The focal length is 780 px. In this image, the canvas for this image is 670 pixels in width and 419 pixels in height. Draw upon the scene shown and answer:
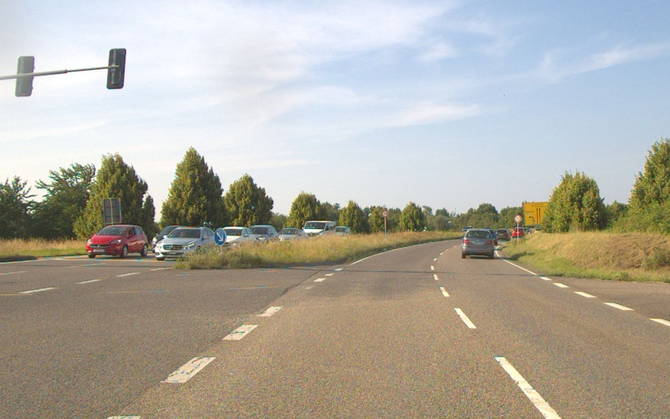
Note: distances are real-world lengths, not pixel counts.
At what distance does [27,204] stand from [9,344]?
7527 centimetres

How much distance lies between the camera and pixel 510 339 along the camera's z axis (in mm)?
10865

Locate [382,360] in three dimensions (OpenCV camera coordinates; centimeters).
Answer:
(56, 170, 913)

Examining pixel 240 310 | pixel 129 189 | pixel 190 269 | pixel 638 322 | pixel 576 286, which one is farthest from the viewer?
pixel 129 189

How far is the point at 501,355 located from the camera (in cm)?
937

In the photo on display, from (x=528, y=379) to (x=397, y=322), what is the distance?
4922 mm

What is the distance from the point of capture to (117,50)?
28.7m

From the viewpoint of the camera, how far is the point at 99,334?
11.3 metres

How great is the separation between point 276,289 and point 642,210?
23972mm

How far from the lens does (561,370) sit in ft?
28.0

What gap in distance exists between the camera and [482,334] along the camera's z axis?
11360 mm

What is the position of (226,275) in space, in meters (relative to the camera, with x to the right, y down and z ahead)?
(-3.37, 1.96, 24.44)

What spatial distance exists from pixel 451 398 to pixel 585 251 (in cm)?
2775

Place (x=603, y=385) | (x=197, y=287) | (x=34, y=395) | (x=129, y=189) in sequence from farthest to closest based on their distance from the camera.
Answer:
(x=129, y=189)
(x=197, y=287)
(x=603, y=385)
(x=34, y=395)

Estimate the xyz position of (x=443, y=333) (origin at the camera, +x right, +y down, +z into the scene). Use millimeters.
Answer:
(1615, 1748, 11409)

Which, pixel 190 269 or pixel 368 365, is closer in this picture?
pixel 368 365

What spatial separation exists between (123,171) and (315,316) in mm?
58589

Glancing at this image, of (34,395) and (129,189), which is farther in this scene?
(129,189)

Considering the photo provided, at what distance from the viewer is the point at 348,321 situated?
12.8m

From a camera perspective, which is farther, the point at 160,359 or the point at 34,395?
the point at 160,359

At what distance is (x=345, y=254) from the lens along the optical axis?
1505 inches

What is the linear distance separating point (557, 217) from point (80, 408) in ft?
189

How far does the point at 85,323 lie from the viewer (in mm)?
12377
